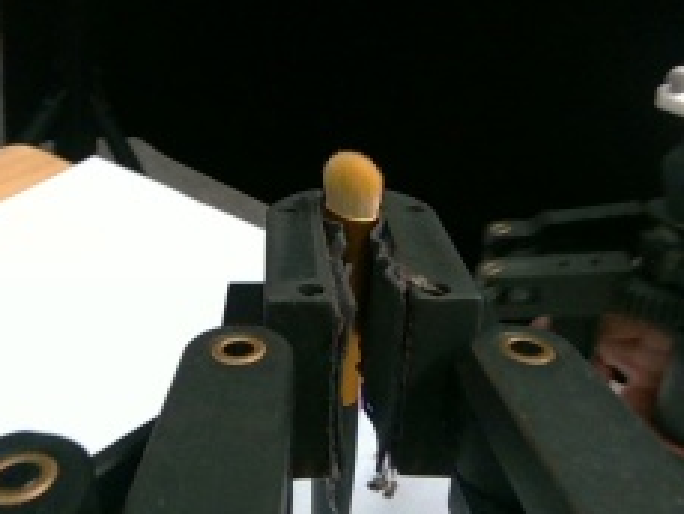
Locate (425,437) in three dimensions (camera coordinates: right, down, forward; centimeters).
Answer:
(1.1, 2.3, 8.7)

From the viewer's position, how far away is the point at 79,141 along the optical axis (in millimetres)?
1498

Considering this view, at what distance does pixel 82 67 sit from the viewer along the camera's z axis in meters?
1.397

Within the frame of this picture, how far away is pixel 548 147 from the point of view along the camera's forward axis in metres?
1.122

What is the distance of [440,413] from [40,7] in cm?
149.5

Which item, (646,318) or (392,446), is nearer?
(392,446)

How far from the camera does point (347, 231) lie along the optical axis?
0.100m

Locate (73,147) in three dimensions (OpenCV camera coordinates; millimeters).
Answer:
(-651, -263, 1504)

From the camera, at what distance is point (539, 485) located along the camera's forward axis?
2.37 inches

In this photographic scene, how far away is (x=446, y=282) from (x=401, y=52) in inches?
45.11

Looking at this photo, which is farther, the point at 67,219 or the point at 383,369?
the point at 67,219

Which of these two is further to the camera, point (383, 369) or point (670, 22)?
point (670, 22)

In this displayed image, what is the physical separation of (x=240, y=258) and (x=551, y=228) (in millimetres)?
344

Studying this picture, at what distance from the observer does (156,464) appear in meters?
0.056

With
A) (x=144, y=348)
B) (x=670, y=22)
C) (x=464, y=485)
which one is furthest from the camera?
(x=670, y=22)

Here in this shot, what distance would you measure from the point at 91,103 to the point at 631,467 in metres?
1.567

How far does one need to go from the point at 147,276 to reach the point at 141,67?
108.0cm

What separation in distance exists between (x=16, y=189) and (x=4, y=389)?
0.261 metres

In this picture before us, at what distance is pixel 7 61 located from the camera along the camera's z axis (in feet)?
4.375

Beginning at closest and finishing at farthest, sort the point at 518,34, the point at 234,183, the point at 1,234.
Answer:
1. the point at 1,234
2. the point at 518,34
3. the point at 234,183

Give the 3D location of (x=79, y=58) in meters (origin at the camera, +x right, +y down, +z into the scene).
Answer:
(-0.586, -0.442, 1.377)

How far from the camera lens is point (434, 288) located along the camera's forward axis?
0.083 m

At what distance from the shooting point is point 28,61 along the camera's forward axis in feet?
4.469
